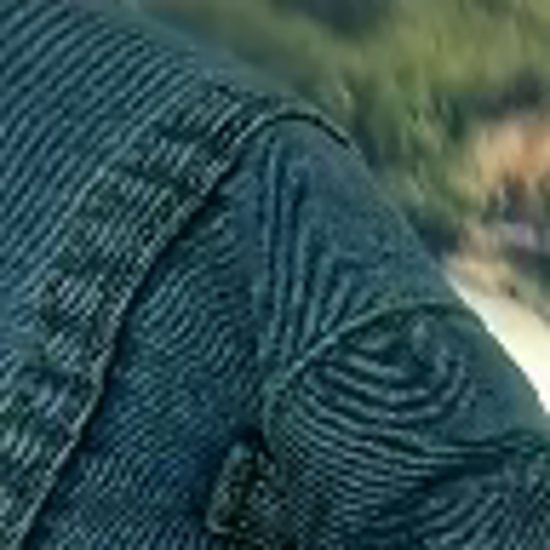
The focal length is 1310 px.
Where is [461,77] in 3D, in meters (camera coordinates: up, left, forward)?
(0.078, -0.075, 0.535)

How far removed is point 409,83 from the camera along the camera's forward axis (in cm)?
54.4

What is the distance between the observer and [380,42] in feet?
1.821

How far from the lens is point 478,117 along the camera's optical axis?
0.525 meters

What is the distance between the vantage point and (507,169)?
20.12 inches

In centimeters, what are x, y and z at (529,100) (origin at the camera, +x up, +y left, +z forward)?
(6.7, -9.9, 51.6)

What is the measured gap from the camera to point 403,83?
54.6 centimetres

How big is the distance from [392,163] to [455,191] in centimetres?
3.7

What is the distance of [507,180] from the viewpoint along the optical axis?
0.510 meters

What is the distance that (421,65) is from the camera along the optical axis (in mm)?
544

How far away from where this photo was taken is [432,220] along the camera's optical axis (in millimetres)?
529

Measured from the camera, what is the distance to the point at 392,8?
0.557 metres

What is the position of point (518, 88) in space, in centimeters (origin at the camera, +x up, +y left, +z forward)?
(7.2, -9.5, 52.1)
